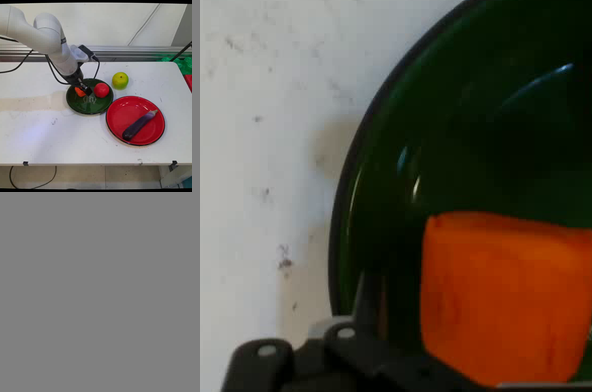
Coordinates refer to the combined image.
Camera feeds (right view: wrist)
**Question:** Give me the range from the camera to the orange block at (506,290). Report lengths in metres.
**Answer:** 0.18 metres

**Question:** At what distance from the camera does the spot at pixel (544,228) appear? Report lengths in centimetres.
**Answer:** 19 centimetres

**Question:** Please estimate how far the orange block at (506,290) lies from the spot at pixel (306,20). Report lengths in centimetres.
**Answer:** 15 centimetres

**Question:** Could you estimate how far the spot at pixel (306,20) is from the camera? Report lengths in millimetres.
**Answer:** 262 millimetres

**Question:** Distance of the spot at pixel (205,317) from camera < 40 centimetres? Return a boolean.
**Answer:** true

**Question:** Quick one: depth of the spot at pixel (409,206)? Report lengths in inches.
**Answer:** 10 inches

